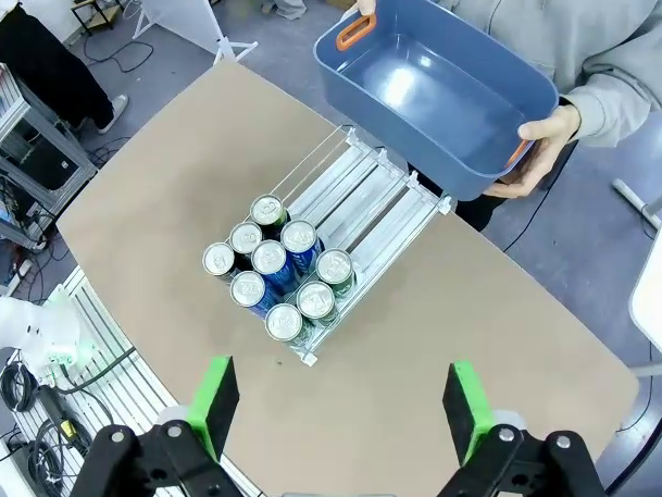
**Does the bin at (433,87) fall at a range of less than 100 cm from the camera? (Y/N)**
Y

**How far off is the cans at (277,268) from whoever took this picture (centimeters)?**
54.7 cm

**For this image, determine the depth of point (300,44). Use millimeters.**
1993 mm

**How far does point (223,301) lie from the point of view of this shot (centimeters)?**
68.6 cm

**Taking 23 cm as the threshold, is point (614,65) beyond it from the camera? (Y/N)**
Y

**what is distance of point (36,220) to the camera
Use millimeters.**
1632 mm

